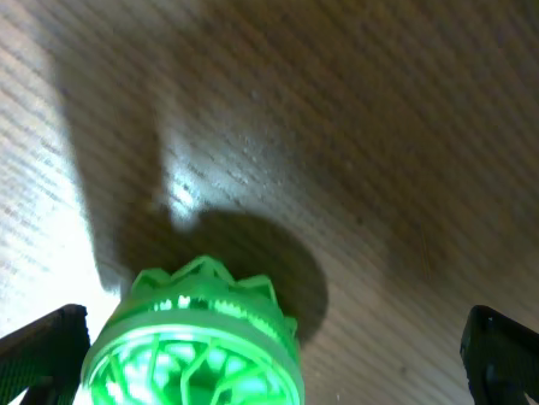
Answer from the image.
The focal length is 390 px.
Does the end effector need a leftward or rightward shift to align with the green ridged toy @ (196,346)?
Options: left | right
left
